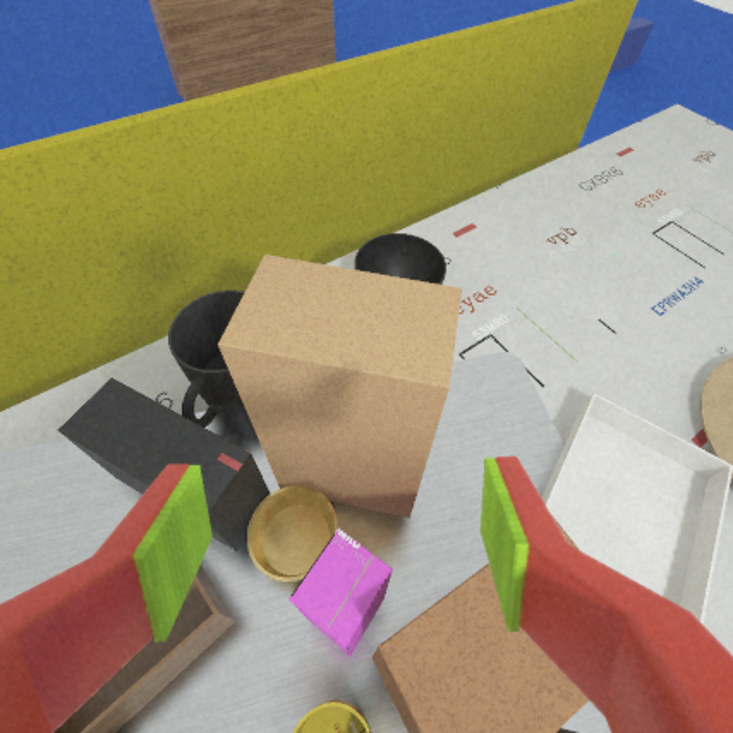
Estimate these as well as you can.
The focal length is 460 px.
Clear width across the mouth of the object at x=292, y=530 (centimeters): 7
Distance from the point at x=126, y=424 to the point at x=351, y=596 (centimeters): 21
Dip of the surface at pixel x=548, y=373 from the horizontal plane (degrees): 0
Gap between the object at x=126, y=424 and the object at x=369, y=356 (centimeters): 1
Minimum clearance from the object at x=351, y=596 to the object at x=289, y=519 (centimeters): 1
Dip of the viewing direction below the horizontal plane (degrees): 58
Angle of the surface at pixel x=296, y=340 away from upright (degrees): 90
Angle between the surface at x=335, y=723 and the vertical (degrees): 90
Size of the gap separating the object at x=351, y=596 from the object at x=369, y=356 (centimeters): 5
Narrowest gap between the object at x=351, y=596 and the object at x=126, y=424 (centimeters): 8
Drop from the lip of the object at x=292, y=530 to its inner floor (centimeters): 3
